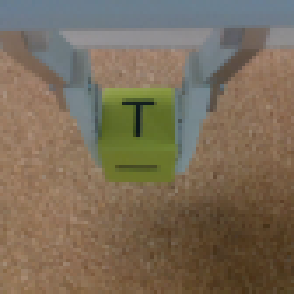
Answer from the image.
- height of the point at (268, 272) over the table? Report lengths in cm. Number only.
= 0.0
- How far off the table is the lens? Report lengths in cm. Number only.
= 23.7
